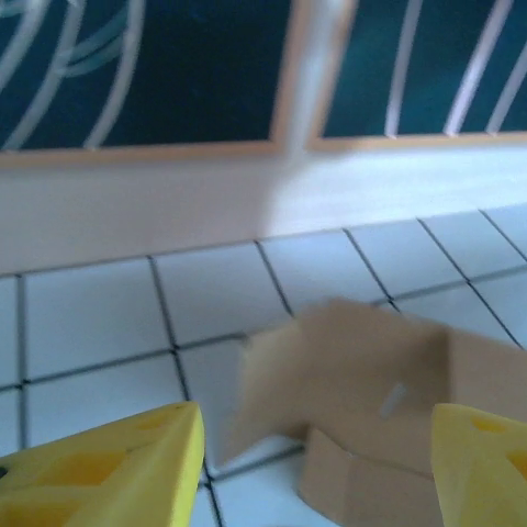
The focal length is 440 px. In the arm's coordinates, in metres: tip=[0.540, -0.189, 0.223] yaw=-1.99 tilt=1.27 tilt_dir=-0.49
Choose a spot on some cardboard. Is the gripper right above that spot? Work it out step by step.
Cardboard: pixel (400, 373)
Going straight down, the gripper lands: below the image
Offset right in the image ≈ 0.070 m
Offset up in the image ≈ 0.083 m
Image right, in the arm's axes = (cos(yaw), sin(yaw)) = (cos(-1.99), sin(-1.99)) = (-0.407, -0.913)
Image up, in the arm's axes = (-sin(yaw), cos(yaw)) = (0.913, -0.407)
Move = offset right × image right + offset up × image up = 0.070 × (-0.407, -0.913) + 0.083 × (0.913, -0.407) = (0.047, -0.098) m
New position = tip + move = (0.540, -0.189) + (0.047, -0.098) = (0.587, -0.287) m
Length of the move = √(0.047² + (-0.098)²) = 0.109 m
Lined up (within 0.02 m)? 0.109 ≥ 0.02, so no
